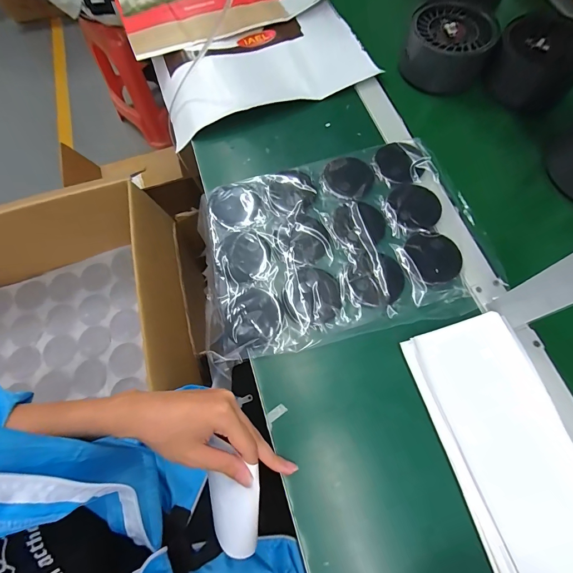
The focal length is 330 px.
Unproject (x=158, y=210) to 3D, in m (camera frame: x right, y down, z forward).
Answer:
(-0.285, -0.170, 0.724)

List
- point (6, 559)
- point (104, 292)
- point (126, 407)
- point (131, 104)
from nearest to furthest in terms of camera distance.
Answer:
point (6, 559) < point (126, 407) < point (104, 292) < point (131, 104)

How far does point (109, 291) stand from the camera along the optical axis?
2.743 feet

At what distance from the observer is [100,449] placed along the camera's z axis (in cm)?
33.6

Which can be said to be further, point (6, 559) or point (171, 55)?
point (171, 55)

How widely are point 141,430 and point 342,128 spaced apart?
0.52 meters

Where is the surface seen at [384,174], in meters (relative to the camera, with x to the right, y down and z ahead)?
(0.149, -0.169, 0.493)

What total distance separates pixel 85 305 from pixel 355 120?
0.75 m

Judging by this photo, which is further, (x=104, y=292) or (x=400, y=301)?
(x=104, y=292)

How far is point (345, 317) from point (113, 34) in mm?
1326

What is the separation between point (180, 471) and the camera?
465 mm

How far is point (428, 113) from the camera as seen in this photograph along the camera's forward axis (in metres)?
0.58

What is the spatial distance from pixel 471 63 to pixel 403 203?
26.7 centimetres

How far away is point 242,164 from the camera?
1.705 ft

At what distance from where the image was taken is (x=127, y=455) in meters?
0.36

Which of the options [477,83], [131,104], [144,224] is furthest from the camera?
[131,104]

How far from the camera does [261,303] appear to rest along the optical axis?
1.355 feet

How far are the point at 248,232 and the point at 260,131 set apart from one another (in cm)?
20.5

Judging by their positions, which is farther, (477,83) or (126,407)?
(477,83)

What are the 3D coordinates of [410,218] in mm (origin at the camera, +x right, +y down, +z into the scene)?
(175, -95, 460)

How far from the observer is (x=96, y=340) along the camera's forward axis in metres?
0.79

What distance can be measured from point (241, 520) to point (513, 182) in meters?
0.67

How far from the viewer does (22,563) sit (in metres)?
0.25
